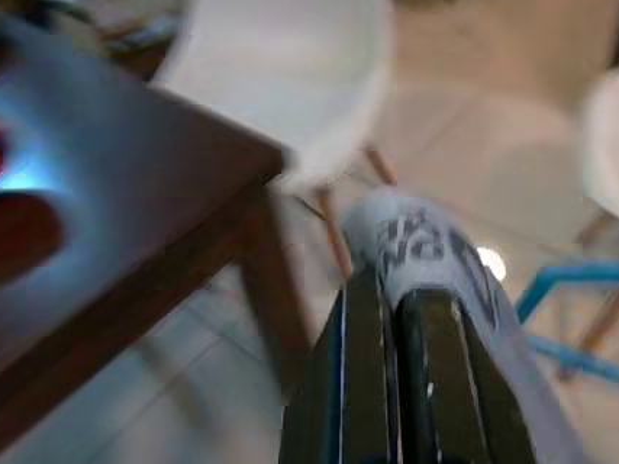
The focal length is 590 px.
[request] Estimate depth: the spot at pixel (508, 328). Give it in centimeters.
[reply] Close to 10.9 centimeters.
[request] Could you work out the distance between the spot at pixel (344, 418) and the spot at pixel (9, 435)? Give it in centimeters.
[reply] Roughly 31.4 centimeters in a straight line.
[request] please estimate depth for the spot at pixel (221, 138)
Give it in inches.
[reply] About 17.4 inches.
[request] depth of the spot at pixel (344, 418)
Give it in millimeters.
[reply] The spot at pixel (344, 418) sits about 71 millimeters away.
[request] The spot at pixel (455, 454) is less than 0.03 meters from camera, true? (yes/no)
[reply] No.
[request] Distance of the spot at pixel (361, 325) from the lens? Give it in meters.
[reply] The camera is 0.085 meters from the spot at pixel (361, 325).
